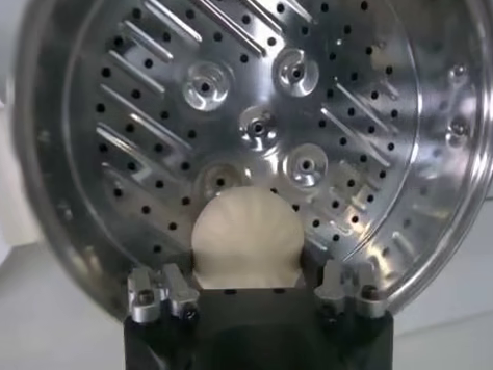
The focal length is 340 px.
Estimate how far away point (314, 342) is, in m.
0.133
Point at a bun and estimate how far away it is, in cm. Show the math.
Location: (247, 238)
Edges: (191, 237), (304, 237)
Span in the image = 304 − 191 = 113 px
True span ≈ 7.7 cm
Distance from the camera = focal length × true span / span in the image = 340 × 7.7 / 113 = 23.2 cm
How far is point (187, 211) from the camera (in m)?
0.273
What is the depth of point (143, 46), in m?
0.240
